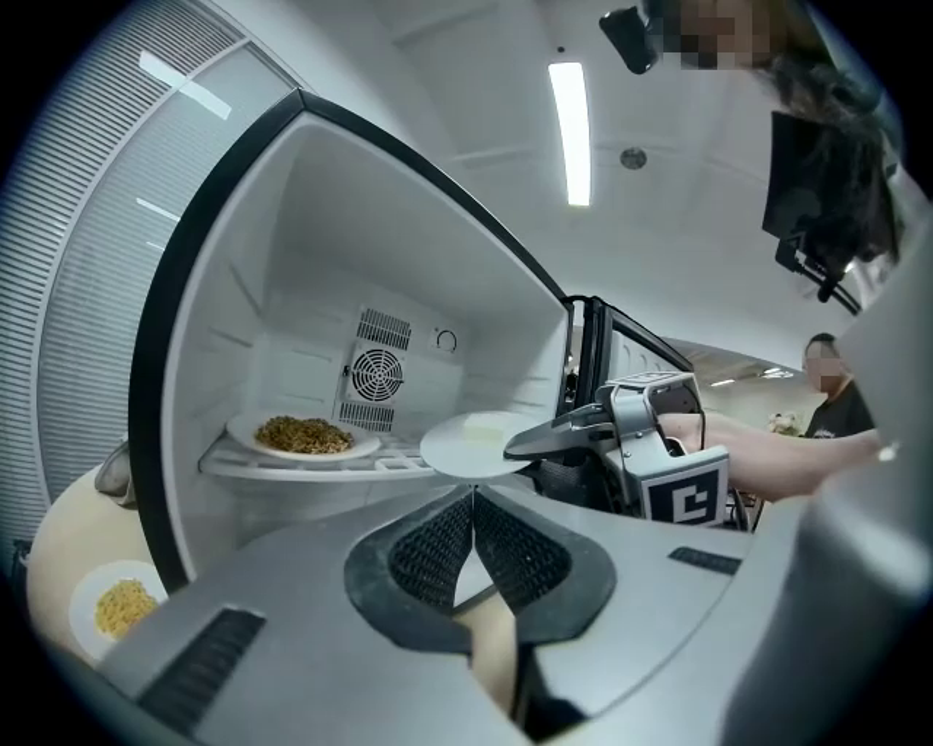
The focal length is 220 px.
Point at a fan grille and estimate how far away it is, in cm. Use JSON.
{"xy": [376, 369], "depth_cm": 31.9}
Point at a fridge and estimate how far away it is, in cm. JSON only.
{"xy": [331, 279], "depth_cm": 26.6}
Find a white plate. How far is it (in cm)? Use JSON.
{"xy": [368, 443], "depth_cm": 20.6}
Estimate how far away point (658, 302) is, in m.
2.131
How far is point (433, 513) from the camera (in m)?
0.076
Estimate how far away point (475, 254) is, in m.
0.213
